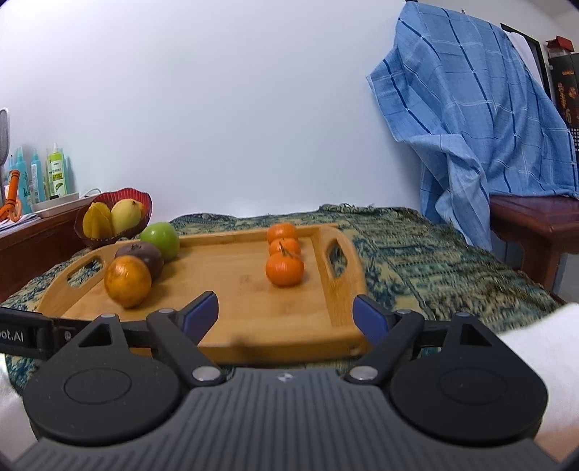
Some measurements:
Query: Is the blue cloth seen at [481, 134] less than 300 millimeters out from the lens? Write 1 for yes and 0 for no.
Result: 0
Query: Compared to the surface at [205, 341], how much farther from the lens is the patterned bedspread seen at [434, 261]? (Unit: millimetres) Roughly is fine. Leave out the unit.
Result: 141
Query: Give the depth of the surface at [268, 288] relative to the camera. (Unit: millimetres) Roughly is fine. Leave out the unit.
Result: 274
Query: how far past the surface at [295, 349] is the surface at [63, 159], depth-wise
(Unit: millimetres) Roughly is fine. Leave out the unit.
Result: 475
